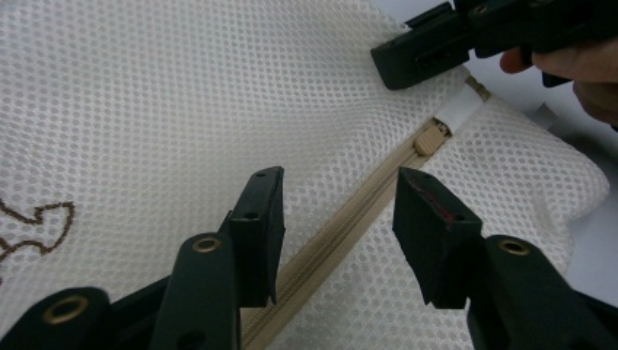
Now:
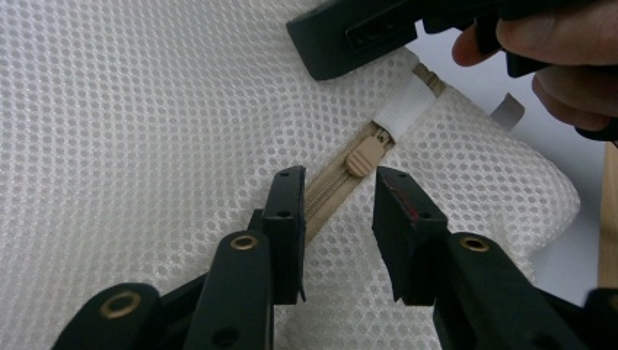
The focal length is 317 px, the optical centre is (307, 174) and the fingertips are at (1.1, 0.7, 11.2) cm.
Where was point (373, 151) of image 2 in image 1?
[435, 138]
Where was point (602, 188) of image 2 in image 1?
out of view
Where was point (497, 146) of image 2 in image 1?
[536, 139]
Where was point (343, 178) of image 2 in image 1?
[413, 156]
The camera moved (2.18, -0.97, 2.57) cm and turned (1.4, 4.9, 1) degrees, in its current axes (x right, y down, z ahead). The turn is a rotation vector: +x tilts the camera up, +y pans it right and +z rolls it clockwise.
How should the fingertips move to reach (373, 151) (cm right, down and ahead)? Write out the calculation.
In image 1: (435, 138)
Lens distortion: small
With the camera's turn undone = (435, 138) rotated by (-1.4, -4.9, -1) degrees = (404, 145)
Shift in x = 404 - 373 = 31 px
Pixels from centre = 404 - 307 = 97 px
Depth = (focal length * move right - pixels from centre * move ahead) / shift = (317 * 2.18 - 97 * 2.57) / 31 = (691.06 - 249.29) / 31 = 441.77 / 31 = 14.3 cm
Right of the camera = (x - centre x) * depth / focal length = (373 - 307) * 14.3 / 317 = 3.0 cm
Down from the camera = (y - centre y) * depth / focal length = (151 - 174) * 14.3 / 317 = -1.0 cm
From the fingertips = (right, down, depth) - fingertips = (3.0, -1.0, 14.3) - (1.1, 0.7, 11.2) = (1.9, -1.7, 3.1) cm
Would the fingertips close on that exact spot? no
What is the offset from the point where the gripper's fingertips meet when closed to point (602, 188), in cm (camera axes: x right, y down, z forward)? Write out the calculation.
In image 1: out of view, so can't triangulate
Estimated depth ~ 19.4 cm
Right of the camera ~ 18.3 cm
Down from the camera ~ 0.9 cm
From the fingertips = (right, down, depth) - fingertips = (18.3, 0.9, 19.4) - (1.1, 0.7, 11.2) = (17.2, 0.2, 8.2) cm
Would the fingertips close on that exact spot? no
